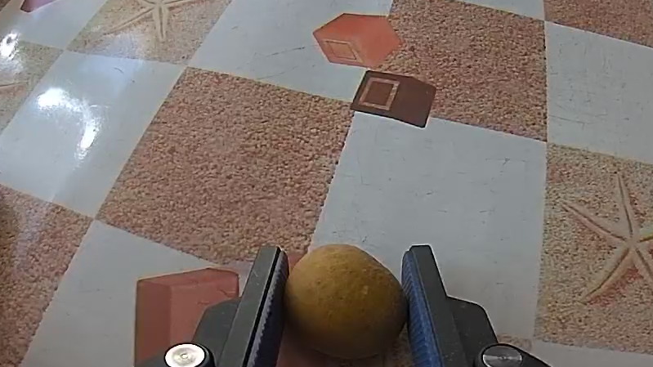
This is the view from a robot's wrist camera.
Prompt: Width of the yellow-green fruit at column 346, row 307 please.
Response: 28 millimeters

